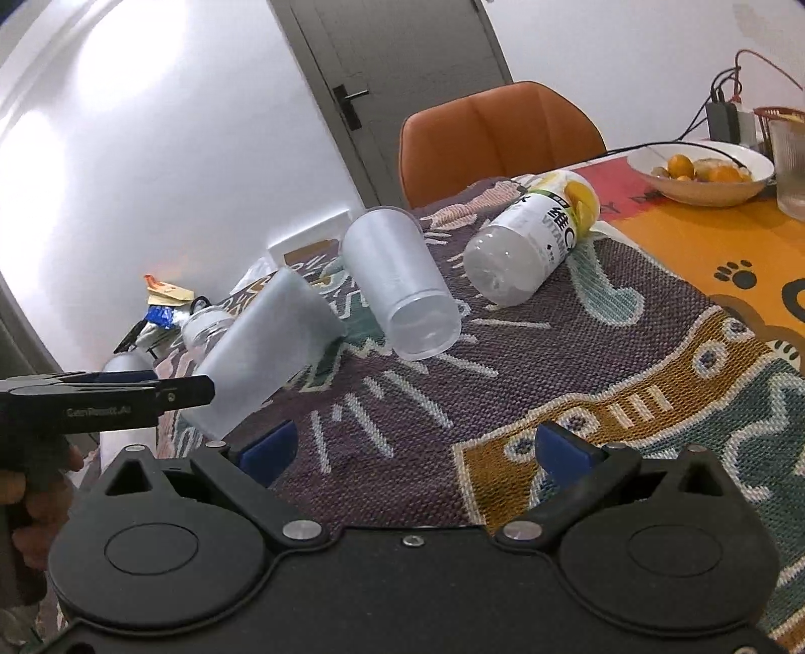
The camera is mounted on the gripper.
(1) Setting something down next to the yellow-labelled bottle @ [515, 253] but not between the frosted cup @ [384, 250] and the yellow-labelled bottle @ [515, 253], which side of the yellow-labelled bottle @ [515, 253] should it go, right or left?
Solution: Right.
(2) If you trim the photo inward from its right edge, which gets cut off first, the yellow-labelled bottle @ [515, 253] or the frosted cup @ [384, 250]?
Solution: The yellow-labelled bottle.
